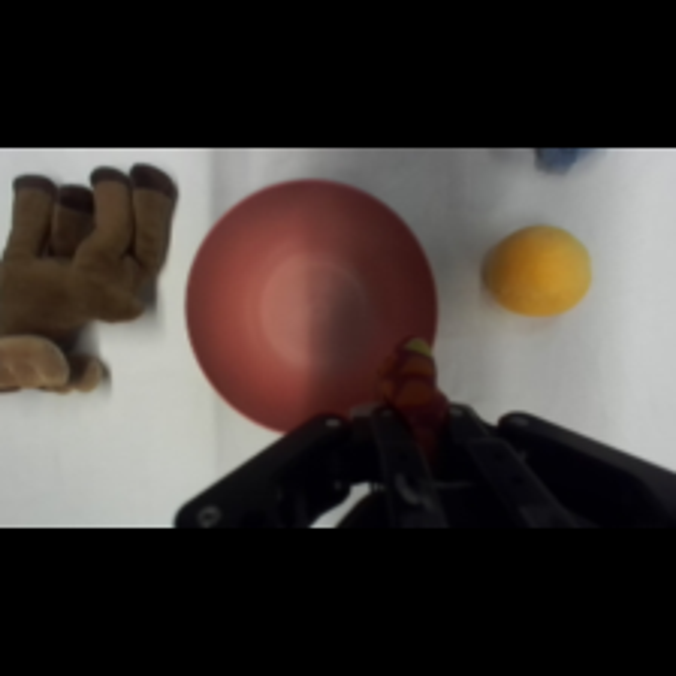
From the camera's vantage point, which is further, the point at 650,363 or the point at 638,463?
the point at 650,363

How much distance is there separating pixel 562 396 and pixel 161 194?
371 millimetres

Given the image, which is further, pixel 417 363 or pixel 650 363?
pixel 650 363

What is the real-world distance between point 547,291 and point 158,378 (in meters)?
0.321

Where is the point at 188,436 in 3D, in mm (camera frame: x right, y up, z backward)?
(-137, -85, -332)

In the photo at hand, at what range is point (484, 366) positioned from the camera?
1.020 ft

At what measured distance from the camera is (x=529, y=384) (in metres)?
0.310

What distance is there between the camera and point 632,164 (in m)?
0.288

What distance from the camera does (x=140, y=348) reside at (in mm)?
325

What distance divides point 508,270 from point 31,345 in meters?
0.352

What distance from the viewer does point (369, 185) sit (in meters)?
0.300

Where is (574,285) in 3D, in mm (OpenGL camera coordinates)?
(157, 38, -244)

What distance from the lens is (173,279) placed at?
0.317 meters

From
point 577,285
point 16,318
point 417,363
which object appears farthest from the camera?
point 16,318

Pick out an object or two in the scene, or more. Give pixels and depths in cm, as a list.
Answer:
- red ball (411, 375): 12.8 cm
- brown plush toy (76, 279): 26.8 cm
- yellow ball (535, 270): 24.5 cm
- pink bowl (303, 303): 30.6 cm

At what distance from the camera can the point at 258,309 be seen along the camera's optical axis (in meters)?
0.304

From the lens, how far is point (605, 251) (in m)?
0.296
